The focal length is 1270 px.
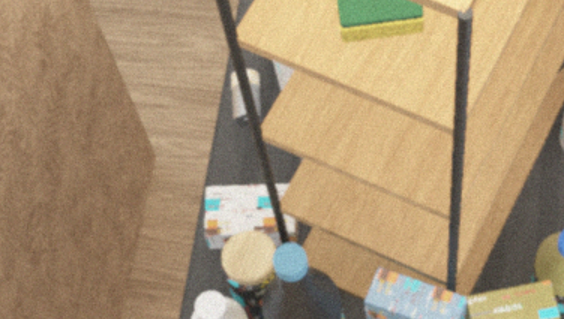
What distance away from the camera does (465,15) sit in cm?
79.0

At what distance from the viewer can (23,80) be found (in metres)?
1.788

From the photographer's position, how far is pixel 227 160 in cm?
150.7

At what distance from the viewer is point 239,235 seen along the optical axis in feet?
4.293
